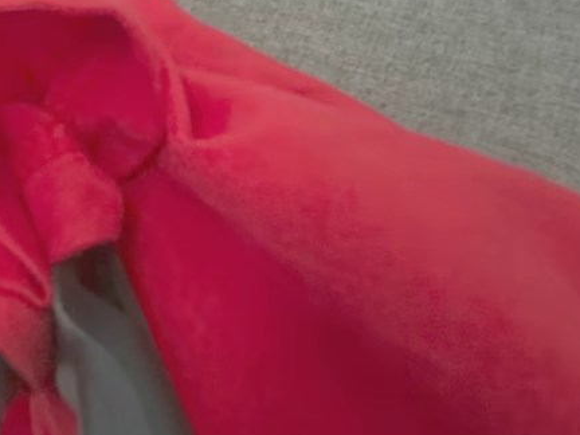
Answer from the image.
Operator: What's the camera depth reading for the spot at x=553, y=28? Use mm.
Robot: 152
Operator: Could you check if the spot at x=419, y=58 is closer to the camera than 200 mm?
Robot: Yes
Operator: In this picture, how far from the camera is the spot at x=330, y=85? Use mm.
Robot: 151
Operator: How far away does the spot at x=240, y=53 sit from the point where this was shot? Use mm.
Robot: 148
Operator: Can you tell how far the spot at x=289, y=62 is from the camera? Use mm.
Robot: 154
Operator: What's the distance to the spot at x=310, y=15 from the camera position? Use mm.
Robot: 158
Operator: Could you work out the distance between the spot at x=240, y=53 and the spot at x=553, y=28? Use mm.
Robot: 61
